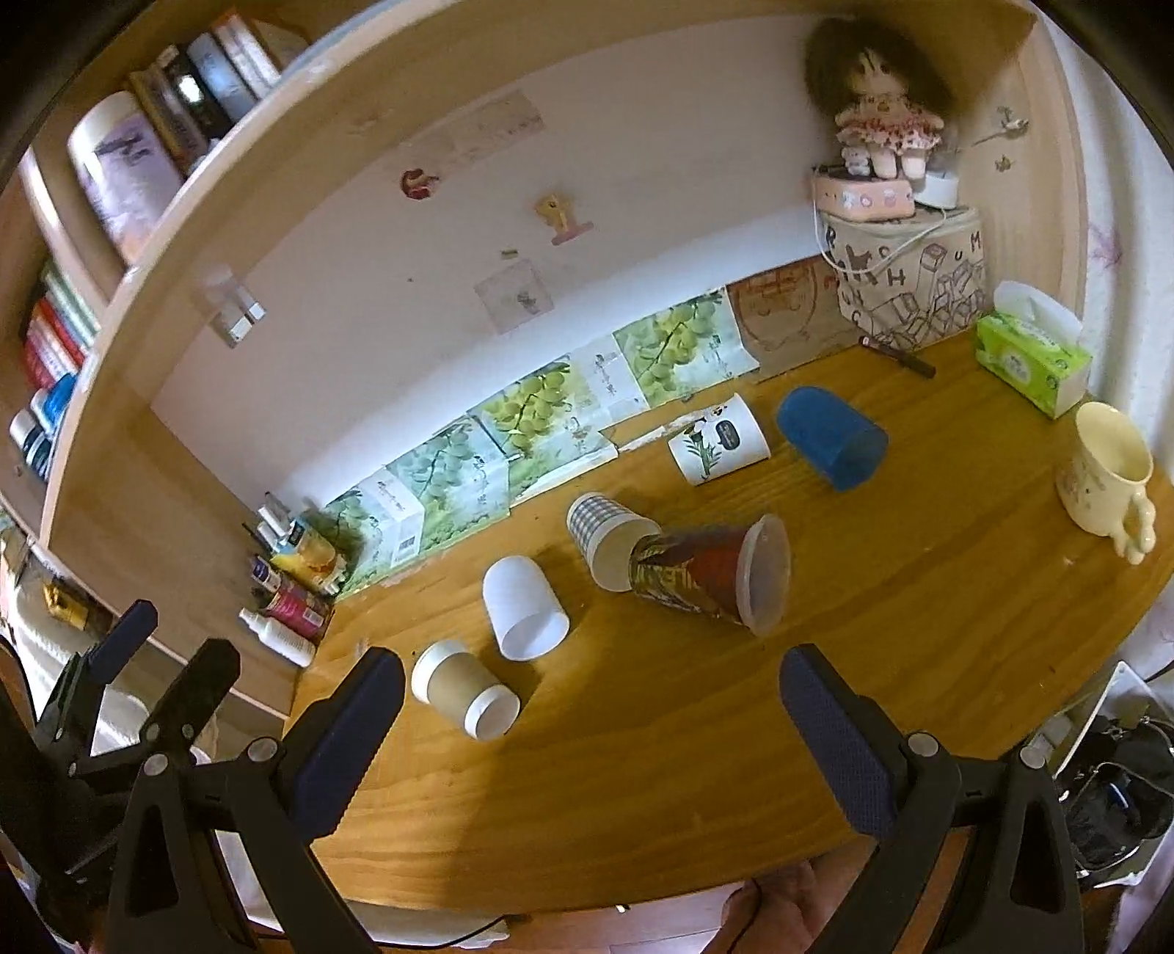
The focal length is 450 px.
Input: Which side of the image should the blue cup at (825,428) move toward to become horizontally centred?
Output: Left.
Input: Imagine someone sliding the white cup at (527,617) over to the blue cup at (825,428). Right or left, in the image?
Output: Right.
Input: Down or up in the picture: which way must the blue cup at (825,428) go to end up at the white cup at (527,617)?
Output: Down.
